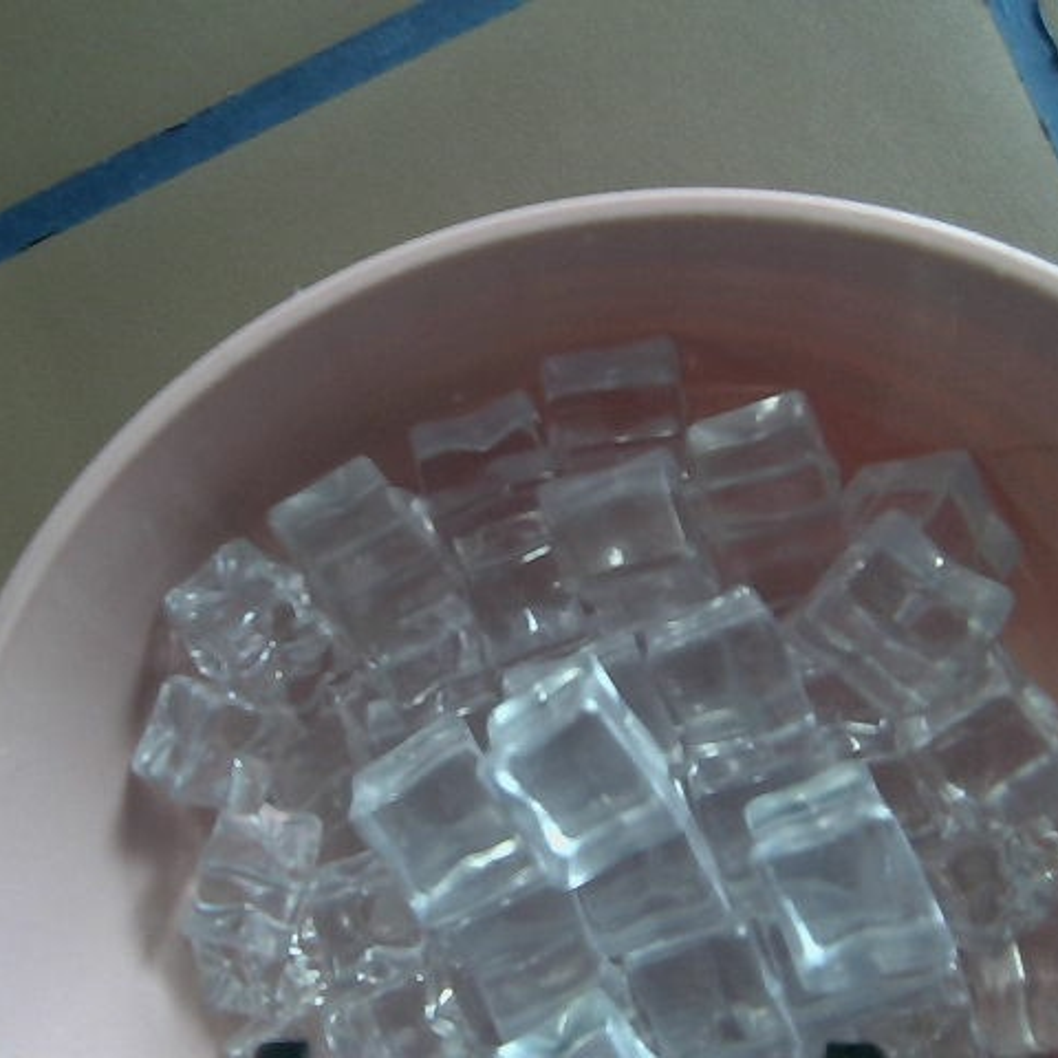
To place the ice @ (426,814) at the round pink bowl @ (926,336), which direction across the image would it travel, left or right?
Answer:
right
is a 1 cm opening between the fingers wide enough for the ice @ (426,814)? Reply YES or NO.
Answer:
NO
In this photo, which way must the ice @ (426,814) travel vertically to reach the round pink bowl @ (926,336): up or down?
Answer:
up
